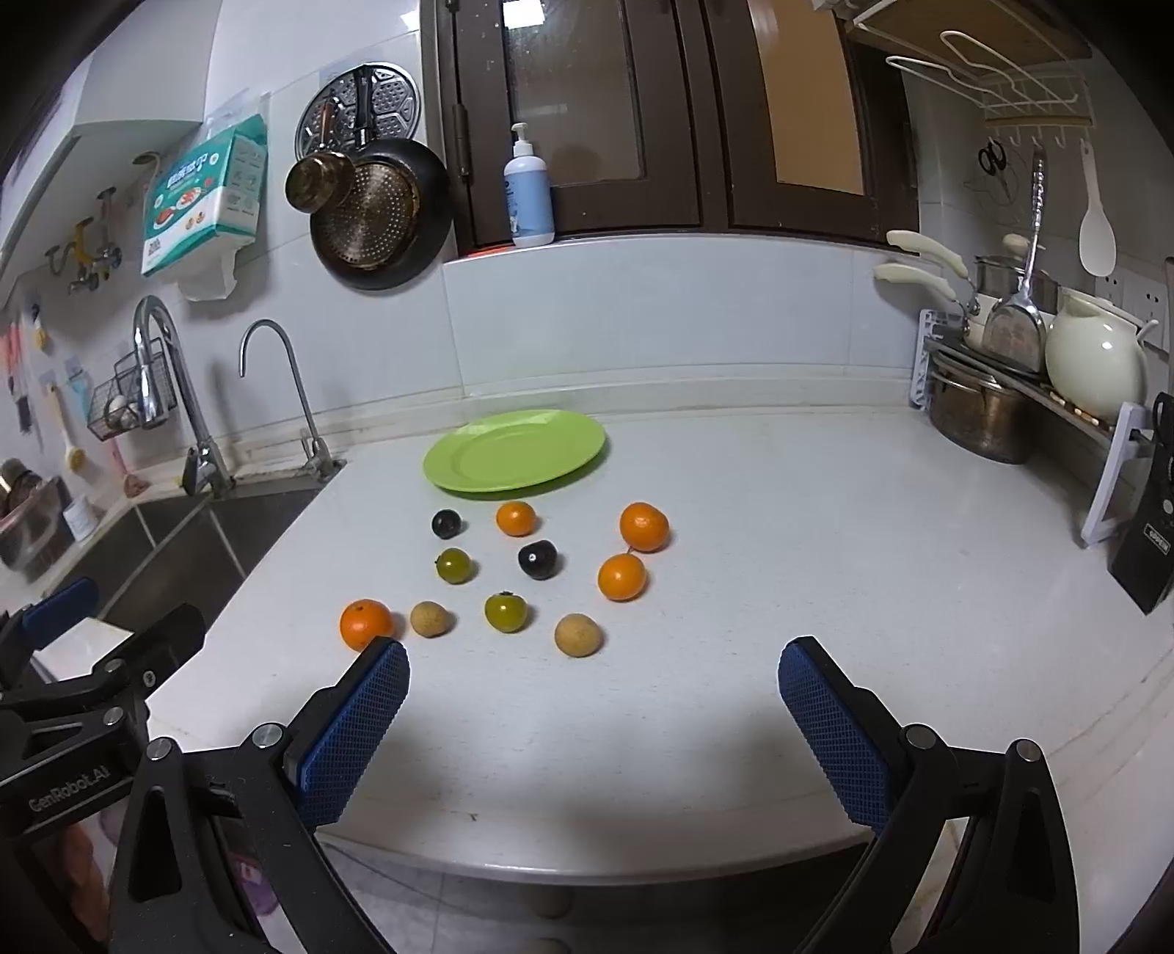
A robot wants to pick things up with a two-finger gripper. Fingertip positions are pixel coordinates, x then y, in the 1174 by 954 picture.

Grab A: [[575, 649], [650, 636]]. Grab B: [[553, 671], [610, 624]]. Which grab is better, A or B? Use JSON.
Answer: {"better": "B", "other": "finger_hits_object"}

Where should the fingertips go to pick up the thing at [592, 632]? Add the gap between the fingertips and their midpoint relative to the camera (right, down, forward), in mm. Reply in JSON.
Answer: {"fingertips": [[541, 649], [616, 637]], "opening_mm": 50, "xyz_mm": [-10, 90, 285]}

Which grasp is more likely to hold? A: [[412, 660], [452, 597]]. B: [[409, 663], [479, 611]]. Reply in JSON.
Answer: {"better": "A", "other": "slips"}

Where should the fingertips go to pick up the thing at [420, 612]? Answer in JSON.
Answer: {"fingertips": [[399, 654], [464, 602]]}

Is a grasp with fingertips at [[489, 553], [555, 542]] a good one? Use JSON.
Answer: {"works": false, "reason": "misses"}

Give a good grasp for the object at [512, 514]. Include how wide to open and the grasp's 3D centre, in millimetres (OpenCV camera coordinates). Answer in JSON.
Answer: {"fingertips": [[486, 536], [549, 522]], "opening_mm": 58, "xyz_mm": [-68, 21, 404]}

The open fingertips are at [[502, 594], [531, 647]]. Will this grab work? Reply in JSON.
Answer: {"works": true}

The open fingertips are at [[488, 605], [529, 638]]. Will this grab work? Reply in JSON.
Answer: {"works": true}

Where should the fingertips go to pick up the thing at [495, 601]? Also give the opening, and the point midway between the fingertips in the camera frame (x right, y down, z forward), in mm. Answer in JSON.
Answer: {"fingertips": [[514, 652], [521, 594]], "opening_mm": 57, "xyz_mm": [-53, 81, 307]}

